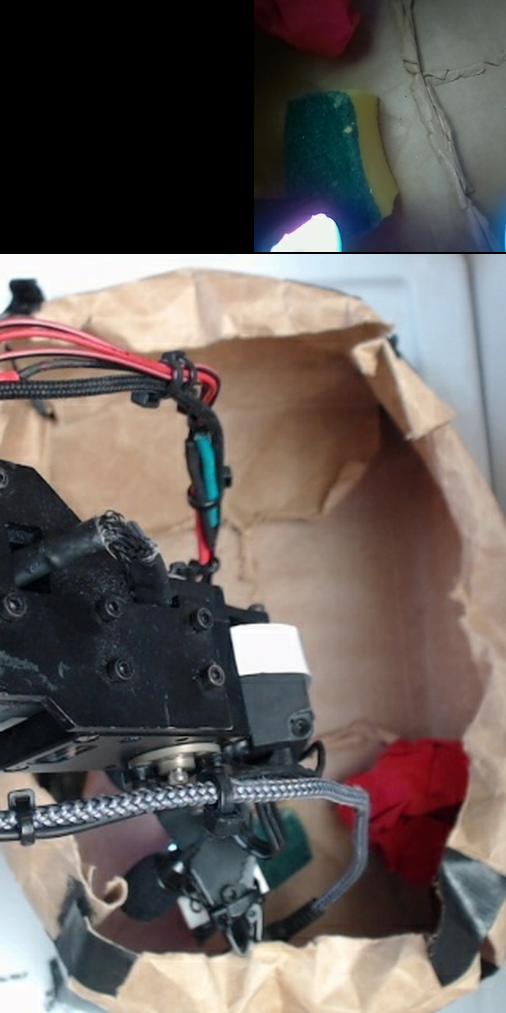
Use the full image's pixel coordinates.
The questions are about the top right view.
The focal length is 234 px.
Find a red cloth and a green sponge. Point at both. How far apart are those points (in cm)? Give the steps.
Red cloth: at (295, 1), depth ~ 6.9 cm
Green sponge: at (333, 159), depth ~ 7.8 cm
Offset in the image plane ~ 5.1 cm
Depth offset = 7.8 - 6.9 = 0.9 cm
Straight-line distance = sqrt(offset in the image plane**2 + depth offset**2) = sqrt(5.1**2 + 0.9**2) = 5.2 cm
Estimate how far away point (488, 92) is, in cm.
9.9
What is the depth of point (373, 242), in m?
0.105
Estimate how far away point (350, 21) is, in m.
0.086
